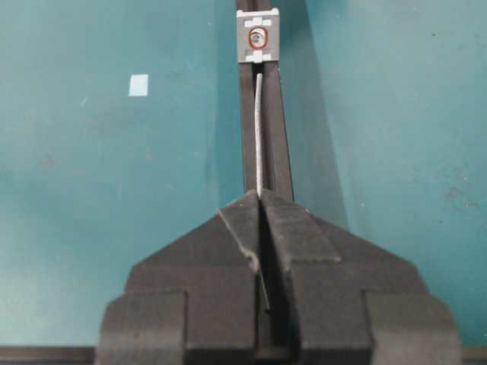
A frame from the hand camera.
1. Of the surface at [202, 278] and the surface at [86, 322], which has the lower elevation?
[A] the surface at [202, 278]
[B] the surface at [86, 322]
B
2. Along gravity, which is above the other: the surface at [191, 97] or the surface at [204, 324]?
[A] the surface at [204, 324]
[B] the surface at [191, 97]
A
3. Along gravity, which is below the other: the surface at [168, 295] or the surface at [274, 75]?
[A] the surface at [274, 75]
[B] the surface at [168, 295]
A
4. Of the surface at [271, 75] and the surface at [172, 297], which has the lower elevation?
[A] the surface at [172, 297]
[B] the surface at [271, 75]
B
